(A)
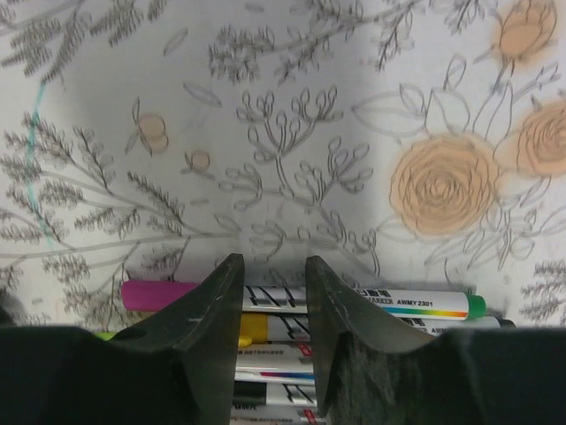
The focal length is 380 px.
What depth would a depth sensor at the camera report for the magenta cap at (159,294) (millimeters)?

I'd estimate 151 mm.

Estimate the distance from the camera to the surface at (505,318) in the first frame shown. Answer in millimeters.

Its depth is about 160 mm.

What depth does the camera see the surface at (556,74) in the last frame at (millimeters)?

The camera is 128 mm from the surface at (556,74) in the last frame.

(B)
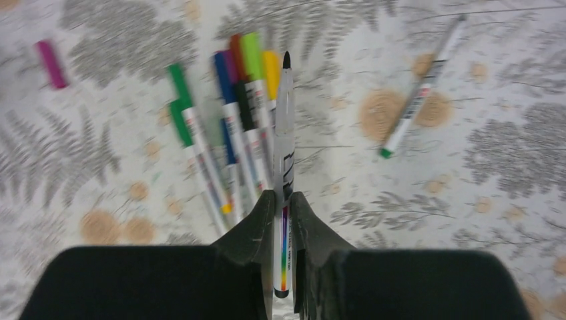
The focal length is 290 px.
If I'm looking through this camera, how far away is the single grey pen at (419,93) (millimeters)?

It's roughly 242 mm from the lens.

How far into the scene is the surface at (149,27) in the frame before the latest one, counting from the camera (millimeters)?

I'd estimate 124 mm.

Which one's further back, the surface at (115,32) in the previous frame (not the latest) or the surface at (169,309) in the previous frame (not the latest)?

Probably the surface at (115,32) in the previous frame (not the latest).

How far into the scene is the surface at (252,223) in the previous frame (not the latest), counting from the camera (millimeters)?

I'd estimate 146 mm.

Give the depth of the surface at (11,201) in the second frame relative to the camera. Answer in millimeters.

The depth is 281 mm.

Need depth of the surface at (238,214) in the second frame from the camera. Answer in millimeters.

Looks like 265 mm.

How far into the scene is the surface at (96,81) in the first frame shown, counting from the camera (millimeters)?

Its depth is about 129 mm.

